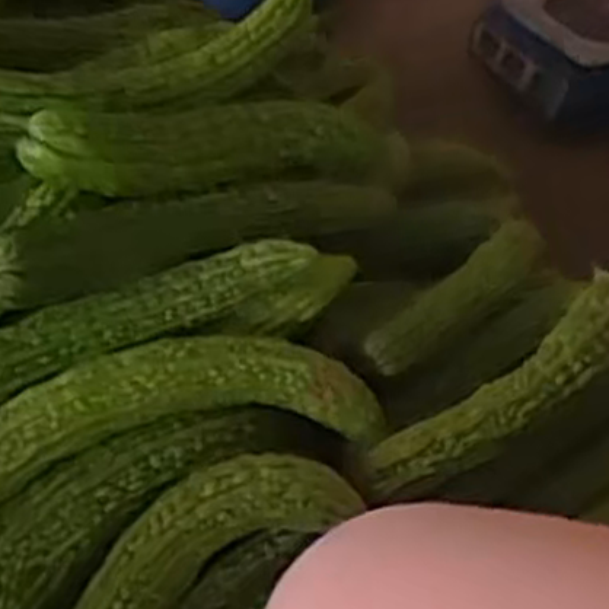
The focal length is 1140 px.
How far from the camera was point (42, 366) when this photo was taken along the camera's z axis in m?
0.61

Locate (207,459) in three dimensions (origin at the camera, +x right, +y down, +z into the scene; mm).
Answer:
(-53, 85, 626)

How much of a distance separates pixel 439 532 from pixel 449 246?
36.1 cm

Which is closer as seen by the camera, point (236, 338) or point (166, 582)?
point (166, 582)

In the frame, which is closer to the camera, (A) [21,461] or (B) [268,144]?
(A) [21,461]

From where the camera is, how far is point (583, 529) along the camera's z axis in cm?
45.1

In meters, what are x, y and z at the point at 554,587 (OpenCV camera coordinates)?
(0.093, 0.105, 0.420)

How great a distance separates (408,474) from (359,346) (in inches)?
3.24

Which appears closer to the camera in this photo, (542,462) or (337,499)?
(337,499)

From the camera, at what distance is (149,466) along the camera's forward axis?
1.995ft

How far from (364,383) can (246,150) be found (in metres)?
0.15

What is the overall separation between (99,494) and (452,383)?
214 millimetres

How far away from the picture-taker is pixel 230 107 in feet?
2.22

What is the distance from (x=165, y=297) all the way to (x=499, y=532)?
25.0cm

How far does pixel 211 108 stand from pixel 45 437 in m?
0.21

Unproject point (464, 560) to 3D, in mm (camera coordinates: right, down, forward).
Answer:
(61, 98, 434)

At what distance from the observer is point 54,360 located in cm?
61.0

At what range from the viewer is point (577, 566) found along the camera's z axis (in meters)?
0.43

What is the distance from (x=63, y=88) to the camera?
64.3cm

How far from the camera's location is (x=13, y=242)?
569 millimetres

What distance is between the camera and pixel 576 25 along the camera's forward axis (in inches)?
52.97
